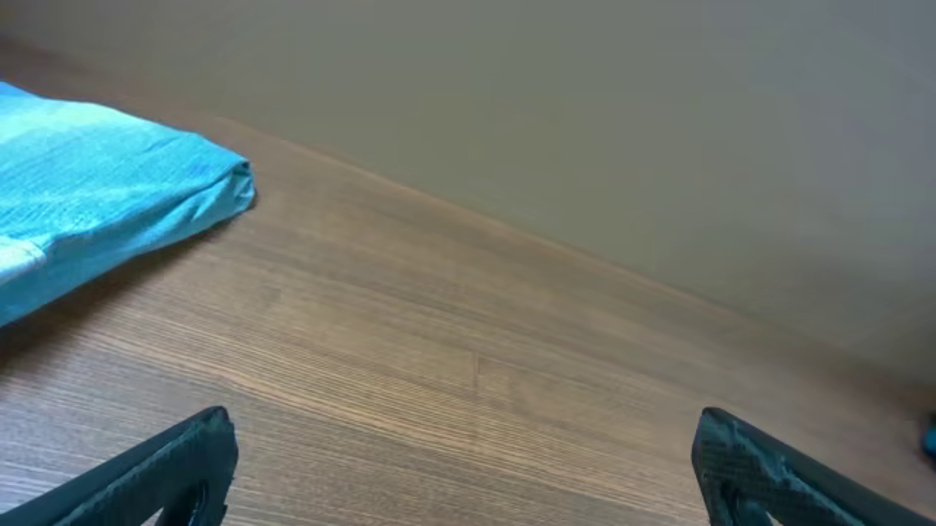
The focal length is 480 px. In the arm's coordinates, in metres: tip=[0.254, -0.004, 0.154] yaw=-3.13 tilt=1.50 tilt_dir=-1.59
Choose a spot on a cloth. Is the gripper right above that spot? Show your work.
Cloth: pixel (119, 183)
Where the gripper would land: below the picture
Gap right in the picture: about -0.216 m
Gap up in the picture: about 0.256 m
Picture right, in the arm's axes = (cos(yaw), sin(yaw)) = (cos(-3.13), sin(-3.13)) = (-1.000, -0.012)
Picture up, in the arm's axes = (-sin(yaw), cos(yaw)) = (0.012, -1.000)
Move = gap right * picture right + gap up * picture up = -0.216 * (-1.000, -0.012) + 0.256 * (0.012, -1.000) = (0.219, -0.253) m
Goal = tip + move = (0.254, -0.004) + (0.219, -0.253) = (0.473, -0.257) m
Length of the move = sqrt(0.219^2 + (-0.253)^2) = 0.335 m
Lined up (within 0.02 m)? 0.335 >= 0.02, so no
